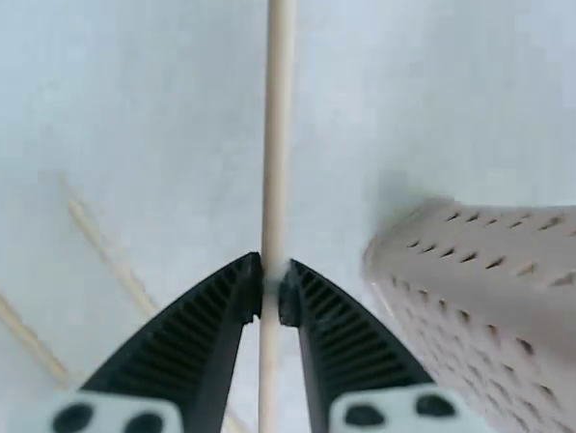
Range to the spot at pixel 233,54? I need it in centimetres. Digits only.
23.9
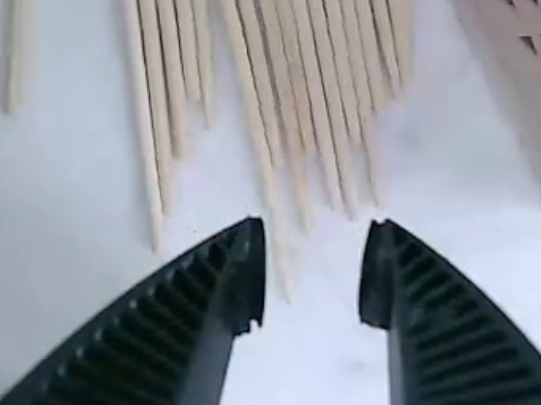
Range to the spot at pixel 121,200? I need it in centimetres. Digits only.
26.0
